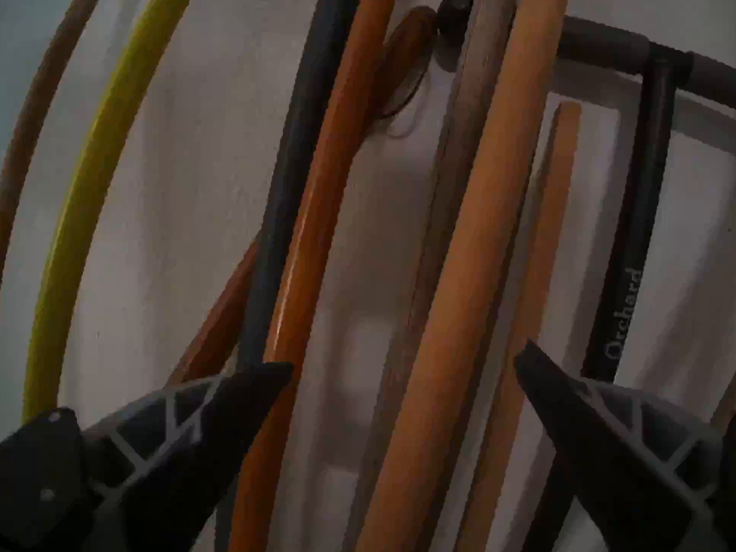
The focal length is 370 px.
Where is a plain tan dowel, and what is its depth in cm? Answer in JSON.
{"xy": [412, 468], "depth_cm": 18.5}
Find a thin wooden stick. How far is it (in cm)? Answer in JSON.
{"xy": [348, 108], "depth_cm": 21.1}
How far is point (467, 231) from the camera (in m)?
0.198
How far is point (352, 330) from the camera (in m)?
0.353
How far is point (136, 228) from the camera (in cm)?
34.7
